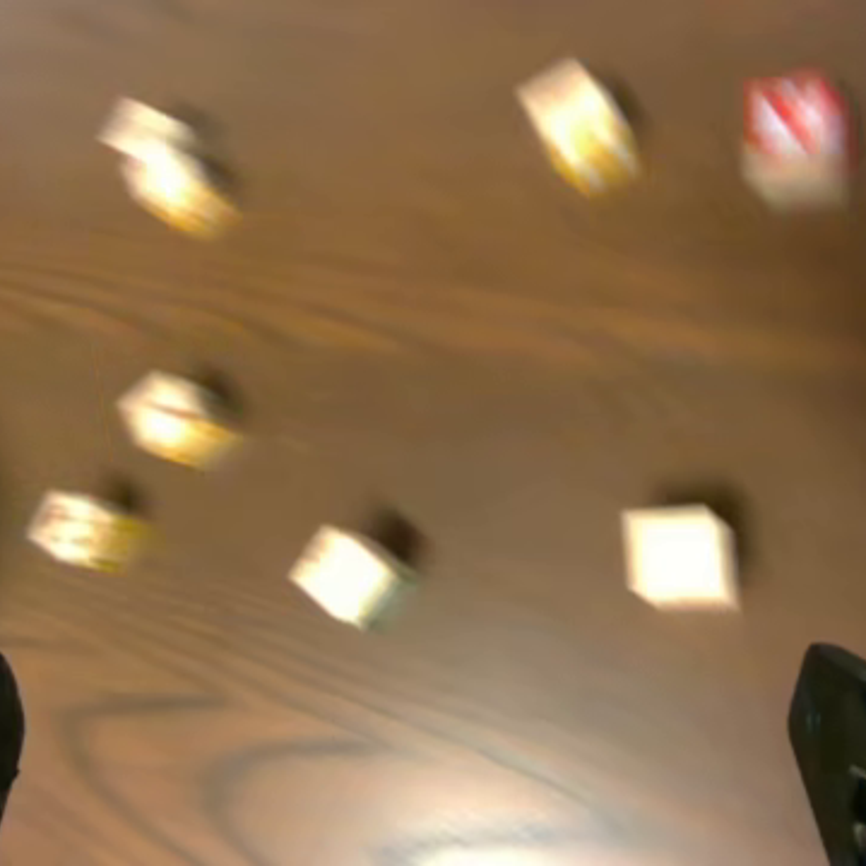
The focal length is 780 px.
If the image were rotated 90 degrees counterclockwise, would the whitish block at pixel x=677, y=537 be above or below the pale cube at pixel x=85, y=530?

Above

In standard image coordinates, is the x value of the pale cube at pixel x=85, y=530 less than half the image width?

Yes

